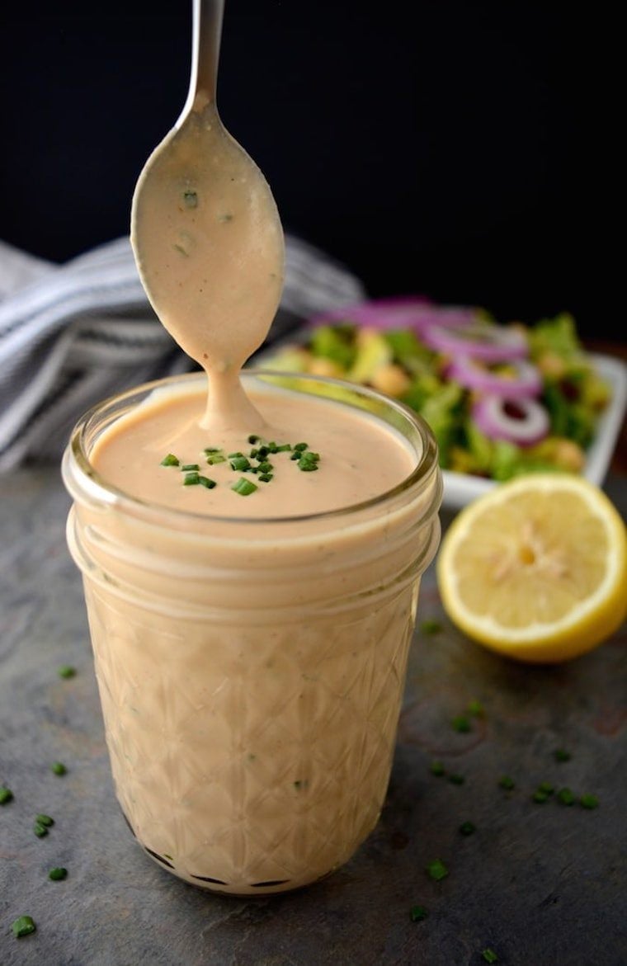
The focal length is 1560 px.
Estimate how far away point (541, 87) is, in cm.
56.2
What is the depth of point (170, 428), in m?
0.329
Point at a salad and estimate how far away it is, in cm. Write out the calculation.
Pixel: (467, 379)
Edge pixels: (304, 329), (597, 419)
Size in pixels = sqrt((597 - 304)^2 + (419 - 329)^2) = 307 px
True size: about 10.3 cm
Distance from the camera = focal length * true size / size in pixels = 1560 * 10.3 / 307 = 52.3 cm
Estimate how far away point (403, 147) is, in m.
0.579
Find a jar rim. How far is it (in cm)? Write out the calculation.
Pixel: (238, 520)
Edge pixels: (65, 454), (436, 451)
Size in pixels = sqrt((436 - 65)^2 + (454 - 451)^2) = 371 px
True size: about 7.5 cm
Distance from the camera = focal length * true size / size in pixels = 1560 * 7.5 / 371 = 31.5 cm
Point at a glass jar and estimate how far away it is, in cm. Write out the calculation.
Pixel: (252, 657)
Edge pixels: (244, 892), (260, 374)
Size in pixels = sqrt((260 - 244)^2 + (892 - 374)^2) = 518 px
True size: about 10.4 cm
Distance from the camera = focal length * true size / size in pixels = 1560 * 10.4 / 518 = 31.3 cm
